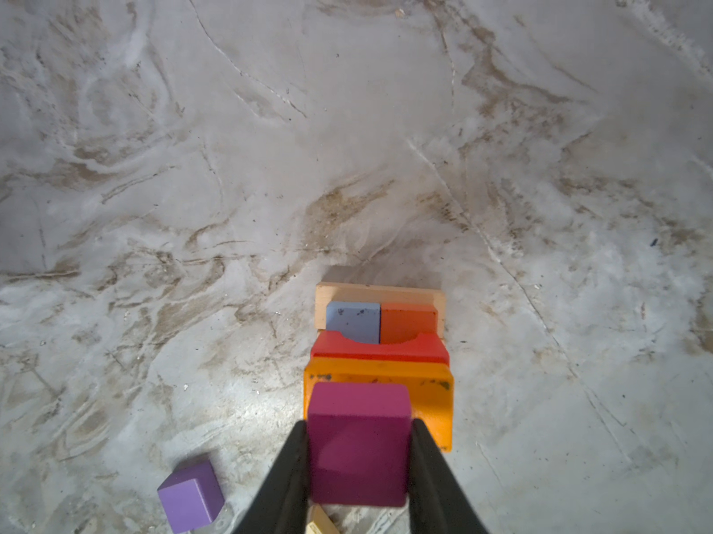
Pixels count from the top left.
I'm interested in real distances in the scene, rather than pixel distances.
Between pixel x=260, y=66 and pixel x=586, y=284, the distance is 23.0 cm.
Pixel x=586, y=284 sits 17.6 cm from the camera.
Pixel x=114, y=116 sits 19.0 cm from the camera.
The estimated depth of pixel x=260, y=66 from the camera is 18.1 cm.
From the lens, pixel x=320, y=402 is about 8.9 cm away.
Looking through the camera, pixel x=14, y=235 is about 20.1 cm away.
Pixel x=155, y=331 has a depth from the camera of 19.9 cm.
